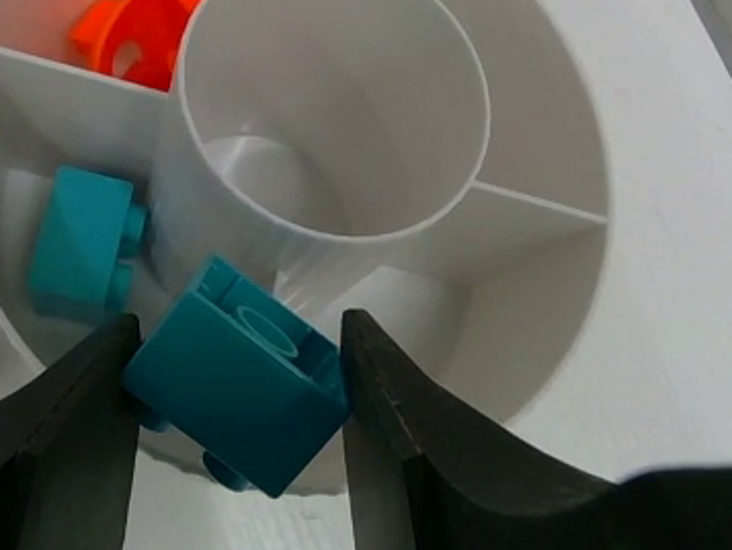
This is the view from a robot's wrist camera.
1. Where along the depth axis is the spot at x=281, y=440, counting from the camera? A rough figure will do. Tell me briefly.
That's 126 millimeters.
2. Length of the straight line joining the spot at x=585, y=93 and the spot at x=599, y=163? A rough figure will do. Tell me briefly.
Somewhere around 18 millimeters.
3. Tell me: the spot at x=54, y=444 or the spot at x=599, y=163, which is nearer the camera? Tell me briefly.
The closer one is the spot at x=54, y=444.
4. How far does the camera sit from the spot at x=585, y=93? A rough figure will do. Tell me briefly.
197 millimeters from the camera.
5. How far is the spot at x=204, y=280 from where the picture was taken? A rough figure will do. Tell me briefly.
Estimated at 132 millimeters.
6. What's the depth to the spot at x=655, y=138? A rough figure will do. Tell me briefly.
About 327 millimeters from the camera.
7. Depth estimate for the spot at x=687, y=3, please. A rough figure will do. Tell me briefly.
Maybe 353 millimeters.
